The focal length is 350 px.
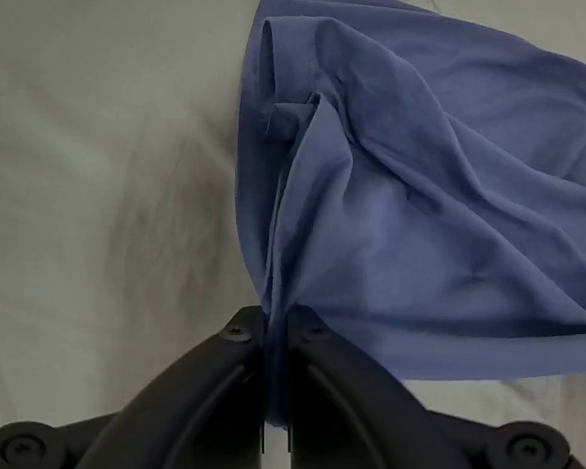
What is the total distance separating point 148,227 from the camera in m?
0.16

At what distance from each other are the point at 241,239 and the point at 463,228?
117 mm

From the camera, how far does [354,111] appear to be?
0.596ft

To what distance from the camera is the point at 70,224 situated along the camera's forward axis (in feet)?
0.49

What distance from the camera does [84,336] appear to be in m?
0.14

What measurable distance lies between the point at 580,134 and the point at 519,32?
0.465ft

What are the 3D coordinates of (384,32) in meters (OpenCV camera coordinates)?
(0.067, -0.139, 0.211)

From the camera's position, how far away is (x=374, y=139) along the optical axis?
0.18 metres

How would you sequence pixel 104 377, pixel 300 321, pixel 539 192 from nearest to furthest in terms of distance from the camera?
1. pixel 300 321
2. pixel 104 377
3. pixel 539 192

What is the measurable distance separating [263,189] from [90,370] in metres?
0.12

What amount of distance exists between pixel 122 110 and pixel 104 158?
0.03m

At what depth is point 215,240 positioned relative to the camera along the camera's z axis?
0.16m

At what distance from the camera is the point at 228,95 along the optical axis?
0.18 metres

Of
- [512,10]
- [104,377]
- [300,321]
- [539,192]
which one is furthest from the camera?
[512,10]

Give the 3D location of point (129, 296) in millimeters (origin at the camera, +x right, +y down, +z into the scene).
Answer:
(-74, 31, 148)

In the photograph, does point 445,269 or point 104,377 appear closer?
point 104,377

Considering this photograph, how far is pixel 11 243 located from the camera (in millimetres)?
139

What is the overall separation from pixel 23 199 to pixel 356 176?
176 millimetres

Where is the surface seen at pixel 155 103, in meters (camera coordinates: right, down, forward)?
(-0.077, -0.071, 0.174)

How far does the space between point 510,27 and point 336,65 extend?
0.26m

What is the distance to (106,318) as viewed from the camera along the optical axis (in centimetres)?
14.4

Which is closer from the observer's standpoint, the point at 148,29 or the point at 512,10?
the point at 148,29
